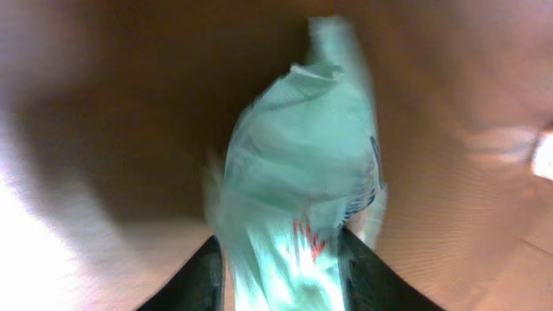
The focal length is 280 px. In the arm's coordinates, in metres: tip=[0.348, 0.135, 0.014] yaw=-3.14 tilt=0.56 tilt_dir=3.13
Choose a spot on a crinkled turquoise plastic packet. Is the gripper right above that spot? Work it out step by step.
Crinkled turquoise plastic packet: at (298, 181)
Going straight down, the gripper lands at: (273, 257)
Error right in the image ≈ 0.011 m
Error up in the image ≈ 0.025 m
Image right, in the arm's axes = (cos(yaw), sin(yaw)) = (cos(-3.14), sin(-3.14)) = (-1.000, -0.002)
Image up, in the arm's axes = (-sin(yaw), cos(yaw)) = (0.002, -1.000)
Move = error right × image right + error up × image up = 0.011 × (-1.000, -0.002) + 0.025 × (0.002, -1.000) = (-0.011, -0.025) m
Goal = tip + move = (0.348, 0.135) + (-0.011, -0.025) = (0.337, 0.110) m
Length of the move = √((-0.011)² + (-0.025)²) = 0.027 m
Lined up (within 0.02 m)? 0.027 ≥ 0.02, so no
